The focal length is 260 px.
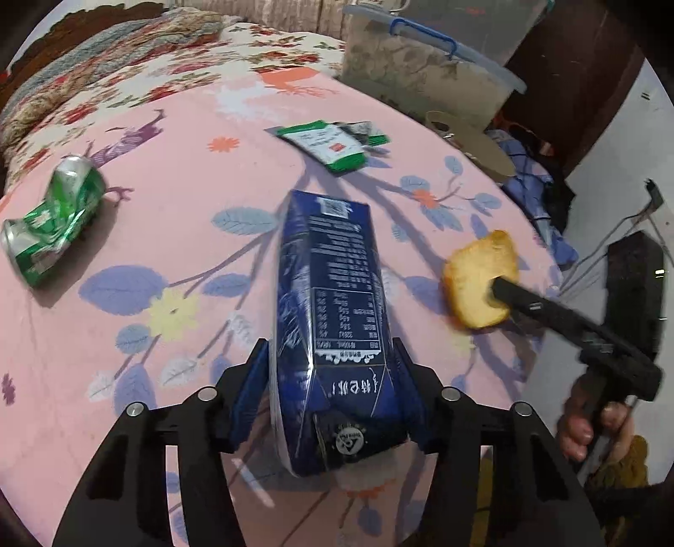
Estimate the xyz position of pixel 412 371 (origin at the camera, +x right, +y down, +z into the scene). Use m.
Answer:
(0.030, 0.033, 0.088)

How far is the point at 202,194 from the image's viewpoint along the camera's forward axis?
0.577 ft

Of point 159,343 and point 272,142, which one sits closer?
point 159,343

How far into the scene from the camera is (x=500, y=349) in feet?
0.544

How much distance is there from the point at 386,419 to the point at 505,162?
0.583m

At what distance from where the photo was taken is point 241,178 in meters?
0.192

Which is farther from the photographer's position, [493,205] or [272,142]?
[493,205]

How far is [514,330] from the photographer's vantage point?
0.179m

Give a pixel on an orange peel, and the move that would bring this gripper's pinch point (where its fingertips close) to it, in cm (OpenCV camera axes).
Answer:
[479,282], offset (10.7, -3.5, 3.3)

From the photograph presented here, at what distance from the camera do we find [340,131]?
0.243 metres

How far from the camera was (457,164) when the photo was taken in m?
0.288

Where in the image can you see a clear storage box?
(422, 71)

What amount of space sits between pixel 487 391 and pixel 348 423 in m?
0.132

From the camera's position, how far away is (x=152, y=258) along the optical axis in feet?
0.460

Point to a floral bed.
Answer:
(127,54)

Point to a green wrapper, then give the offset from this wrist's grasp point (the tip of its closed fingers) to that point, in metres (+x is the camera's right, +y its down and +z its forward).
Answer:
(328, 142), offset (-0.001, -0.176, 0.103)

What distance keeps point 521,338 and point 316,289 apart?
195 mm

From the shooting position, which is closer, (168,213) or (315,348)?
(315,348)

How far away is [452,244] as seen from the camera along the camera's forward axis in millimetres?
207

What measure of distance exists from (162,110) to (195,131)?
0.126 m

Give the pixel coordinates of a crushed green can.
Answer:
(54,219)

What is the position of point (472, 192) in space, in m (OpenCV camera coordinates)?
(0.171, -0.109, 0.265)

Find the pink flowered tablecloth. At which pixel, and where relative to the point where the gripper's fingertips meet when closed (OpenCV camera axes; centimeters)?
[169, 190], offset (-13.0, -11.0, 4.2)
